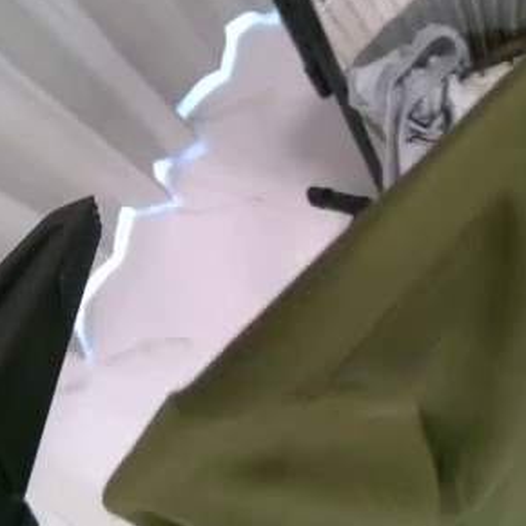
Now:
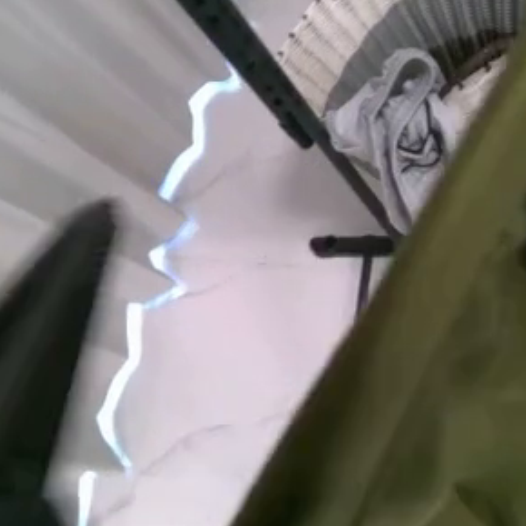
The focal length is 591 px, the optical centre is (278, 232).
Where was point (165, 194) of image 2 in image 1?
[182, 111]
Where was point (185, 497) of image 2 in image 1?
[135, 395]
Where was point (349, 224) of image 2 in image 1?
[347, 180]
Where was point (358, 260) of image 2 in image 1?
[347, 217]
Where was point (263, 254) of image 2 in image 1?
[261, 191]
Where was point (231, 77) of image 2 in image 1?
[271, 12]
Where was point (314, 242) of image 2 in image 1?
[311, 190]
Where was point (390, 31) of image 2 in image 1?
[435, 6]
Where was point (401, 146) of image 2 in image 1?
[412, 116]
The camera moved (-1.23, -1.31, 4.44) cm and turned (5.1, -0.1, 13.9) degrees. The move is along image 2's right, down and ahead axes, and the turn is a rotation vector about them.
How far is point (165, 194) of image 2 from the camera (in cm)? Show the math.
Match in image 1: (182, 111)
Lens distortion: small
Without the rotation = (182, 111) rotated by (-5.1, 0.1, -13.9) degrees = (165, 190)
Shift in y = 190 - 194 = -4 px, too small to triangulate
Estimated depth ≈ 152.9 cm
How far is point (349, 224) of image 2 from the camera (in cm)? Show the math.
Match in image 1: (347, 180)
Lens distortion: small
Without the rotation = (347, 180) rotated by (-5.1, 0.1, -13.9) degrees = (340, 217)
Shift in x = 340 - 349 = -9 px, too small to triangulate
Estimated depth ≈ 127.6 cm
